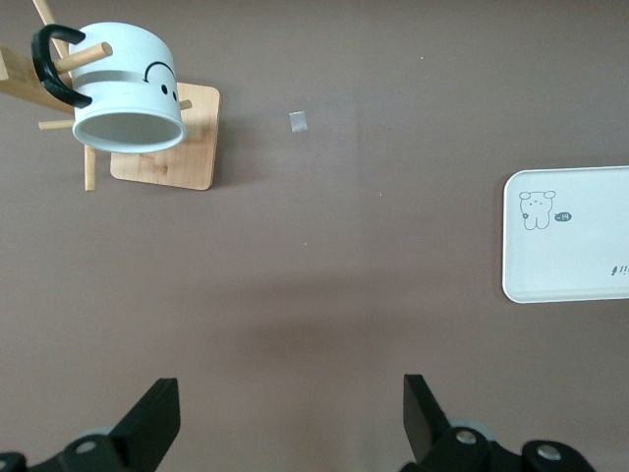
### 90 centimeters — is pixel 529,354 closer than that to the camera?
yes

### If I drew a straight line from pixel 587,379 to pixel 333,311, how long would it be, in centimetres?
45.8 centimeters

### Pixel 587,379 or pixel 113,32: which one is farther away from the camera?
pixel 587,379

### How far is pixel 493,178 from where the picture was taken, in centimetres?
61.2 centimeters

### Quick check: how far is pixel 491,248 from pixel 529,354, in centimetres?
19.9 centimeters

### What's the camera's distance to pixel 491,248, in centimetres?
62.6 centimeters

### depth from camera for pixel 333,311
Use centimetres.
63.8 centimeters

